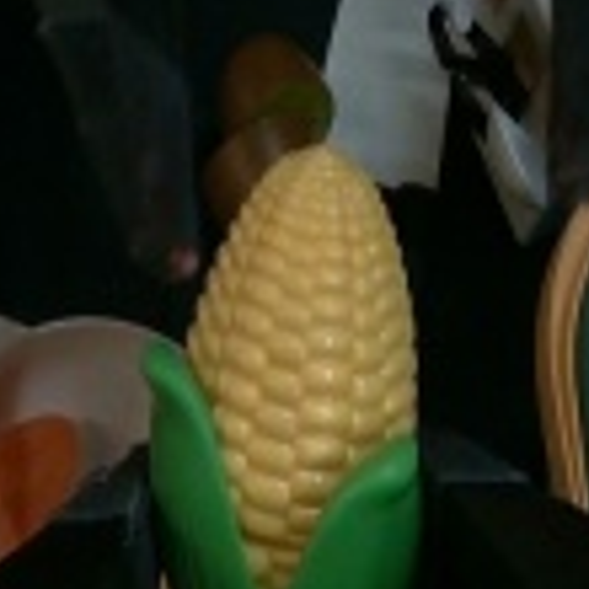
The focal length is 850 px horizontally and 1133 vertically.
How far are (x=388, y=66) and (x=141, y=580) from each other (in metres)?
0.280

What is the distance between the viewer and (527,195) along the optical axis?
28.4 cm

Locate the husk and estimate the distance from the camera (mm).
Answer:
(222, 548), 108 mm

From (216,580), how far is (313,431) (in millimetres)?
20

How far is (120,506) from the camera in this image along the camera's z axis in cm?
11.2

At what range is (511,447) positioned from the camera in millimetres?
327

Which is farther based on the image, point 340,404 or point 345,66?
point 345,66

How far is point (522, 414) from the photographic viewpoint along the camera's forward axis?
332 mm

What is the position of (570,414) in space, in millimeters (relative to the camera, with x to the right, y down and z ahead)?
(66, 22, 206)

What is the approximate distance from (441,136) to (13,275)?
0.180 metres

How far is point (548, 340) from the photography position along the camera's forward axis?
0.691ft

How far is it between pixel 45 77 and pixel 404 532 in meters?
0.289

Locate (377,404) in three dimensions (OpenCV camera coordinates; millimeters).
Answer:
(11, 11, 111)

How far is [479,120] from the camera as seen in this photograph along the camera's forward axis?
0.928 ft

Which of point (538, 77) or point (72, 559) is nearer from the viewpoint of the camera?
point (72, 559)

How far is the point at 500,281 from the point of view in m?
0.347

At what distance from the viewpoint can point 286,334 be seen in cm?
10.9

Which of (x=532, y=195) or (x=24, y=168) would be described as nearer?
(x=532, y=195)

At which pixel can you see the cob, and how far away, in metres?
(297, 345), 0.108 metres
